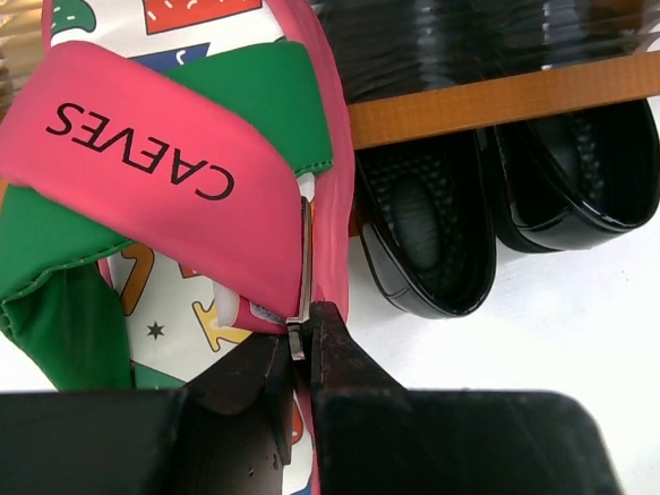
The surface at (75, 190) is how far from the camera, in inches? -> 3.9 inches
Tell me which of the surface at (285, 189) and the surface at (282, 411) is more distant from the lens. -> The surface at (285, 189)
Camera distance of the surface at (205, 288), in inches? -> 6.4 inches
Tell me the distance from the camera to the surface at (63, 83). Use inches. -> 4.1 inches
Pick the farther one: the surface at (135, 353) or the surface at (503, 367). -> The surface at (503, 367)
